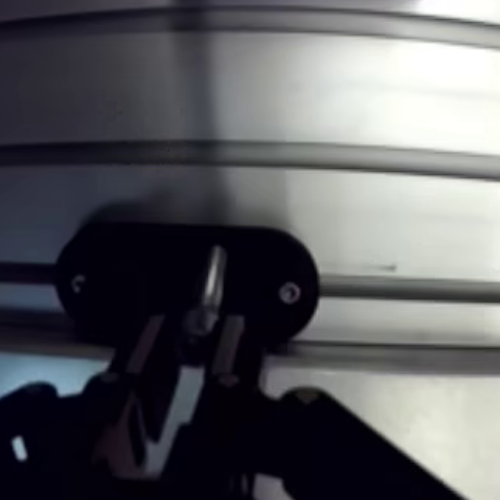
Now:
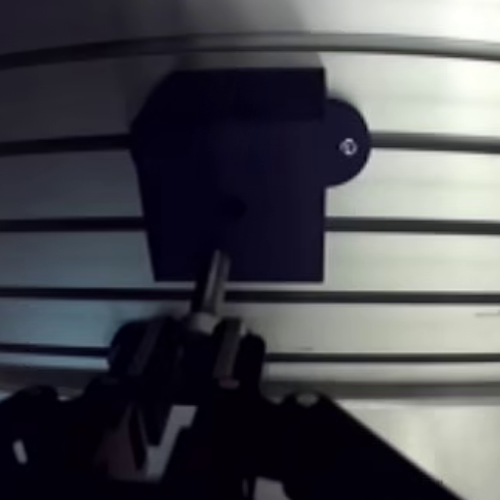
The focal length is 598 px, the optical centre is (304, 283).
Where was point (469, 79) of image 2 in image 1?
out of view
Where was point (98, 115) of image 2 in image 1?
out of view
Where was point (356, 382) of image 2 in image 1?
[457, 345]
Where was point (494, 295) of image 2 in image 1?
out of view
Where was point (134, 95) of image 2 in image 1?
out of view
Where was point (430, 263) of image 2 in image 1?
out of view
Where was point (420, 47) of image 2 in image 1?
out of view
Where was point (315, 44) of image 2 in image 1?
out of view
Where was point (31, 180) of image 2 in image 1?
out of view
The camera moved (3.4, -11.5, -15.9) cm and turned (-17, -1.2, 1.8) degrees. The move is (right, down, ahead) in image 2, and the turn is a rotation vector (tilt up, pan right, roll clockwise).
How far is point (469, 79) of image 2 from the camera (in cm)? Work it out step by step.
Same point in image 1: out of view, so can't triangulate
Depth by eye: about 26.8 cm
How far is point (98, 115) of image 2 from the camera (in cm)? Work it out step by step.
Same point in image 1: out of view, so can't triangulate
Depth by eye: about 28.1 cm
